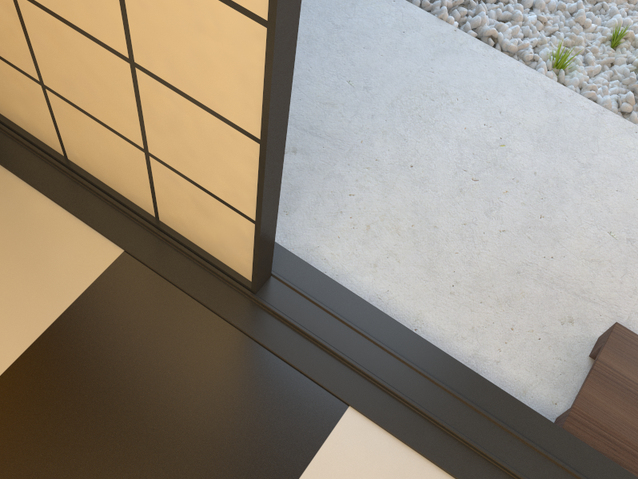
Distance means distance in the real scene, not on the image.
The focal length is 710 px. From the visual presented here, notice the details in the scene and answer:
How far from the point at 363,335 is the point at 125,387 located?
55cm

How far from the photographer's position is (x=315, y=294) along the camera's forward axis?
1707 millimetres

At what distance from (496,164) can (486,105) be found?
23 cm

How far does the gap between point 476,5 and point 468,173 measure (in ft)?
2.52

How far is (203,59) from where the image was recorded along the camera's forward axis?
3.83ft

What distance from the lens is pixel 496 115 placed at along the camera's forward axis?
7.44 feet

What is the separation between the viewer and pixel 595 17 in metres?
2.56

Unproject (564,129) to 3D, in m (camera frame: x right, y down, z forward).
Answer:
(0.78, -0.35, 2.27)

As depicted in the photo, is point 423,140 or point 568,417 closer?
point 568,417

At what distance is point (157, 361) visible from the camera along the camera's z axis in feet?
5.19

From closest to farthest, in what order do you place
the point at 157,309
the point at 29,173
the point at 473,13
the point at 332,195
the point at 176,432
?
the point at 176,432 < the point at 157,309 < the point at 29,173 < the point at 332,195 < the point at 473,13

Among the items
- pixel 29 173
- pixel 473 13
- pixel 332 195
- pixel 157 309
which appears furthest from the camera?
pixel 473 13

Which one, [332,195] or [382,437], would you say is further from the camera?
[332,195]

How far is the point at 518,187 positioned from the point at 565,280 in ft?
1.05

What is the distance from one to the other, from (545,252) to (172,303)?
1.06m

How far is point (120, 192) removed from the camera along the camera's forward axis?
5.78 feet

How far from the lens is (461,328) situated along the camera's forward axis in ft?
6.10

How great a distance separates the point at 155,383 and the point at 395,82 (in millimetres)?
1261

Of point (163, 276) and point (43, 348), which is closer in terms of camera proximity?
point (43, 348)

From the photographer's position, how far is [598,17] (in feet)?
8.40

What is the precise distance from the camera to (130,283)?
1.67 metres

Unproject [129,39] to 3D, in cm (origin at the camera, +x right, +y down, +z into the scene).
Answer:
(-33, -35, 125)

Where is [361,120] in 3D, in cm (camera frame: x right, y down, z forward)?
(13, -36, 220)
